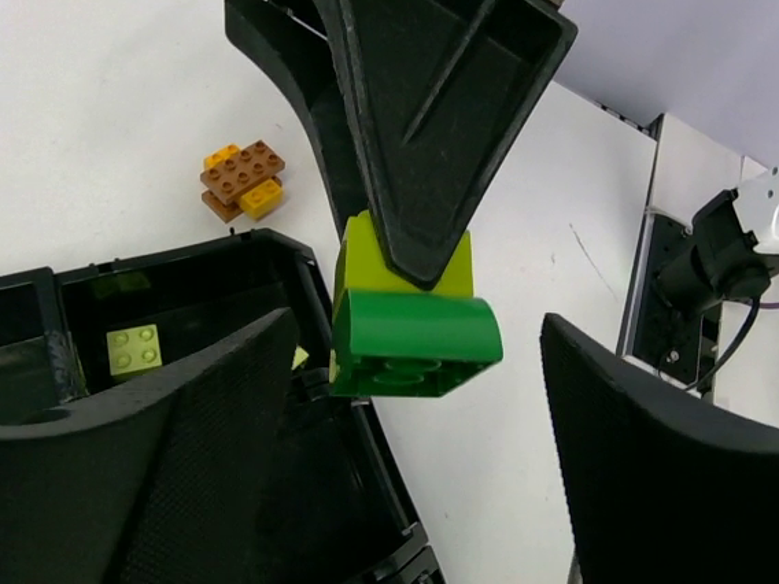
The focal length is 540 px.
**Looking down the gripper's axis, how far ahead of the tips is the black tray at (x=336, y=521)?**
The fingertips would draw level with the black tray at (x=336, y=521) after a forward move of 1.5cm.

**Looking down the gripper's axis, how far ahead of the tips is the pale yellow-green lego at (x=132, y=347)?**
The fingertips would draw level with the pale yellow-green lego at (x=132, y=347) after a forward move of 10.4cm.

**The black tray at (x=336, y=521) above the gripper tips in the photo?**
No.

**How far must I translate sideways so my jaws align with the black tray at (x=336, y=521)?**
I need to move sideways to line up with the black tray at (x=336, y=521), and the move is 6.6cm to the left.

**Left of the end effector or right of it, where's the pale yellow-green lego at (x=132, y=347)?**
In this image, the pale yellow-green lego at (x=132, y=347) sits on the gripper's left.

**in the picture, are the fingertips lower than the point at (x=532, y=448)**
No.

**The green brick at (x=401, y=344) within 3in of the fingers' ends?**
Yes

